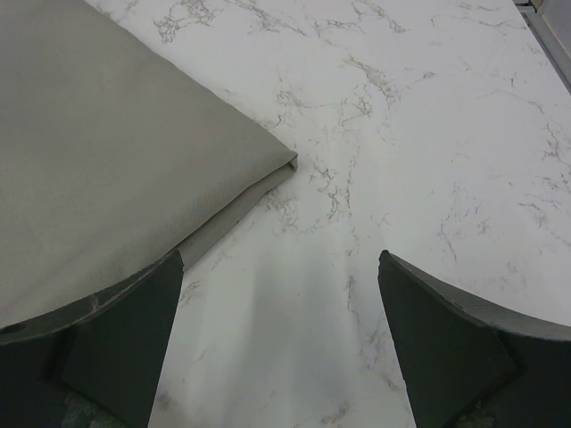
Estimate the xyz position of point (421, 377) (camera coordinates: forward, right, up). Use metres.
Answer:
(0.105, 0.042, -0.049)

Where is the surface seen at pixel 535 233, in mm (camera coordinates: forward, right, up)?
(227, 166, -12)

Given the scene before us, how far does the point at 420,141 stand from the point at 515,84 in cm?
11.4

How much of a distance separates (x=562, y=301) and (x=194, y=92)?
29.4 cm

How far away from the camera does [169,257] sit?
0.455ft

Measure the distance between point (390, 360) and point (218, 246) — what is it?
0.125 metres

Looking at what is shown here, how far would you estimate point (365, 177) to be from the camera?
255 millimetres

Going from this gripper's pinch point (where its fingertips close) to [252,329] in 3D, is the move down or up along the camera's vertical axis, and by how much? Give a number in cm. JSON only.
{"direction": "down", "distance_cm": 4.6}

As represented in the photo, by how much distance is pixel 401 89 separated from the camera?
303 millimetres

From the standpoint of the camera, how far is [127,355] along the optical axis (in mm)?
98

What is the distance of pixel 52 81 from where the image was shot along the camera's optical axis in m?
0.311

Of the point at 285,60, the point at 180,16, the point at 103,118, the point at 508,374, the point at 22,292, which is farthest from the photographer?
the point at 180,16

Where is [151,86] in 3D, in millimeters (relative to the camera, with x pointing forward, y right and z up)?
(297, -114, 110)

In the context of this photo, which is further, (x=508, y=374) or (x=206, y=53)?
(x=206, y=53)

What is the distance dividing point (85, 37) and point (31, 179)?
0.563 ft

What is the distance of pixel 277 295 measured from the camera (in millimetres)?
213

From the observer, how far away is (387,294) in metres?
0.139

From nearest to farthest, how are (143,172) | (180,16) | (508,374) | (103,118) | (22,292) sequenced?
(508,374), (22,292), (143,172), (103,118), (180,16)

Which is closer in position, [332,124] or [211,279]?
[211,279]

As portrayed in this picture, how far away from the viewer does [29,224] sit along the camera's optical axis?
0.767ft

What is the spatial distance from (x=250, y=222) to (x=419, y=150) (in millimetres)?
141

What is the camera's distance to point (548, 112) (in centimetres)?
28.2

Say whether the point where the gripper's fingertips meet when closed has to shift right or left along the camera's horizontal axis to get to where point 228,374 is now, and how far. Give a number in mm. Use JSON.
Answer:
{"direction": "left", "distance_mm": 28}

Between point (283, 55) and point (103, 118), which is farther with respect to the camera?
point (283, 55)

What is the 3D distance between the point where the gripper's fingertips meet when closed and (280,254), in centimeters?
7.8

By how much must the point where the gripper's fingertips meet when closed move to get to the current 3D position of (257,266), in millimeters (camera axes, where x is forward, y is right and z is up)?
(74, -15, -12)
